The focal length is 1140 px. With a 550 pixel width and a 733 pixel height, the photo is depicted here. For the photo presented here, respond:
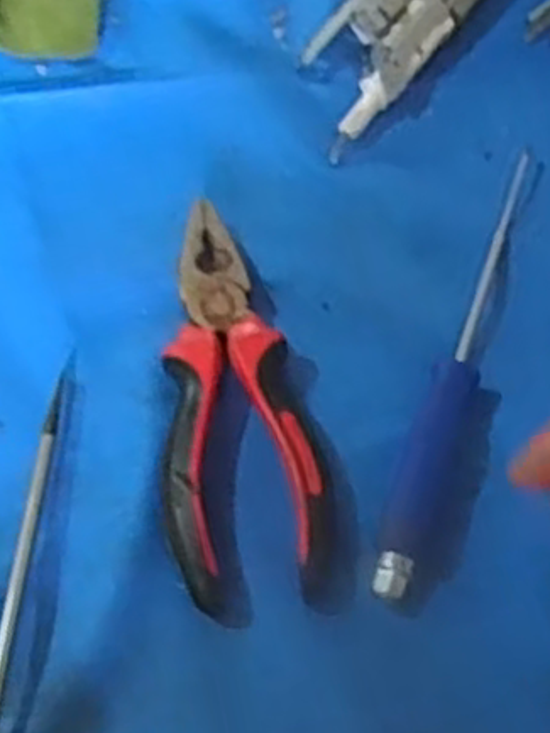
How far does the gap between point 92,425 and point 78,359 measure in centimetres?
2.8

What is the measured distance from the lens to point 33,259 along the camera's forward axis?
452 millimetres

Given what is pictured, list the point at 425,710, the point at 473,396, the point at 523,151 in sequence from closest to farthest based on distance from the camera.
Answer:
the point at 425,710, the point at 473,396, the point at 523,151

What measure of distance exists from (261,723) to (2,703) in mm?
87

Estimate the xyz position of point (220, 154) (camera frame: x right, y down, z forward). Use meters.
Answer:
(-0.022, -0.083, 0.466)

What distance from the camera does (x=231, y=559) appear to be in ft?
1.30

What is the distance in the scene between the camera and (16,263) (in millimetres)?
451

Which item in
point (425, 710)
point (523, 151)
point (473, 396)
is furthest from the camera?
point (523, 151)

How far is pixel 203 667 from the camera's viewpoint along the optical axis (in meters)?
0.38

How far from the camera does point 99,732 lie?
1.212 feet

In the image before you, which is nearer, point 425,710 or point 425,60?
point 425,710

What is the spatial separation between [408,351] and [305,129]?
10.5cm

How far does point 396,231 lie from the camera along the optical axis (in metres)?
0.45

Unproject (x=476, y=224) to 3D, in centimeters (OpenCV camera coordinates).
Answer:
(7.8, -5.4, 44.9)

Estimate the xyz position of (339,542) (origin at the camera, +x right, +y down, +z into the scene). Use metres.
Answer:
(0.023, 0.062, 0.397)

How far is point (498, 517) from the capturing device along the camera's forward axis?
0.40 m

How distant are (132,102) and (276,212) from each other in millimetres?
79

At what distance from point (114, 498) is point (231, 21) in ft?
0.72

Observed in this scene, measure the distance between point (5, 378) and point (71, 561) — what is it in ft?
0.26

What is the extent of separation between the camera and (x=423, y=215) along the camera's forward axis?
0.45 metres

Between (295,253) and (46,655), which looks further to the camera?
(295,253)

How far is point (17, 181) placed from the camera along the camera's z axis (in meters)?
0.47

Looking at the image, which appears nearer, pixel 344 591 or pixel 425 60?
pixel 344 591
